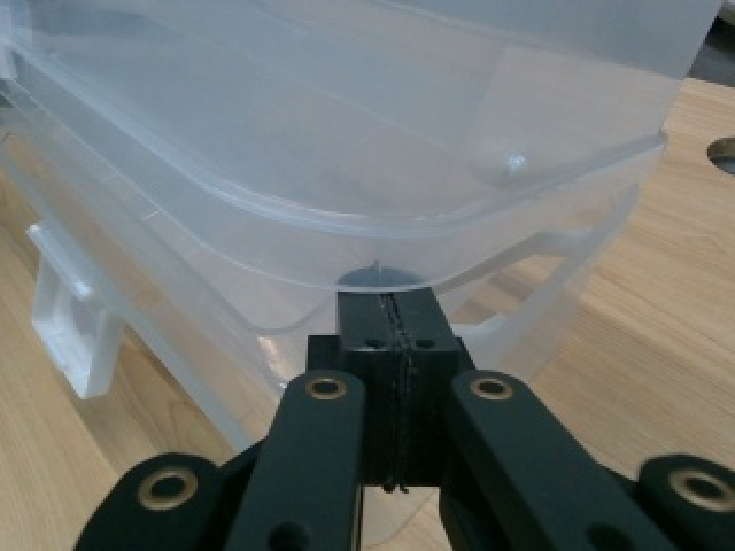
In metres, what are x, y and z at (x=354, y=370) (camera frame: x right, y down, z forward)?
(-0.002, 0.016, 0.083)

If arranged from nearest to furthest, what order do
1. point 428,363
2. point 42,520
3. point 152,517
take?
point 152,517 < point 428,363 < point 42,520

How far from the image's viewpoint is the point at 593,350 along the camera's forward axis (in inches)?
10.47

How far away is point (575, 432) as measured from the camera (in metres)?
0.238

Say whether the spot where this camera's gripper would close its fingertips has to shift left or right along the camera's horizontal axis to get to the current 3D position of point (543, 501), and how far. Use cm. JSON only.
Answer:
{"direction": "right", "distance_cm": 1.7}

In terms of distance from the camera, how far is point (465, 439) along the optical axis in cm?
7.0

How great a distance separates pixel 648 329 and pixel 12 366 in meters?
0.362

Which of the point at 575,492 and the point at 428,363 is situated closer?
the point at 575,492

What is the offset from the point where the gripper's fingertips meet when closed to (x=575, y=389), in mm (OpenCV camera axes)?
(100, 50, 140)

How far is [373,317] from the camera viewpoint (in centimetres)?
9.5

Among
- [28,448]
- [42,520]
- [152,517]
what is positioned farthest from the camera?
[28,448]

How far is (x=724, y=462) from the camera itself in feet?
0.739

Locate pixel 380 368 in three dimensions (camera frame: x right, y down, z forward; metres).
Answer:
(0.002, 0.015, 0.083)

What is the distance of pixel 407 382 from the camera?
0.083 meters

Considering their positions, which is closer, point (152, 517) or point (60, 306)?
point (152, 517)

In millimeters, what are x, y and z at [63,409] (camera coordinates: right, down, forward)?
(-167, 74, 263)

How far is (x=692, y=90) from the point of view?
418 mm

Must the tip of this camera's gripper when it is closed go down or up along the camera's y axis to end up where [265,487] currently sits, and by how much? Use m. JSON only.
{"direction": "down", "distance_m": 0.017}

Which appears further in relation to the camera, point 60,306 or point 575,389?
point 575,389

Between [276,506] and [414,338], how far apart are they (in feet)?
0.135

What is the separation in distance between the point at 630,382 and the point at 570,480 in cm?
22.6

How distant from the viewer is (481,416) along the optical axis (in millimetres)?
68

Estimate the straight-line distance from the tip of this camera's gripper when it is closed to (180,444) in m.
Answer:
0.182

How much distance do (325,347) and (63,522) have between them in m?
0.215

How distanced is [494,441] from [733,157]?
1.298 feet

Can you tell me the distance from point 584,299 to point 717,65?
5.423ft

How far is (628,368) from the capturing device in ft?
0.847
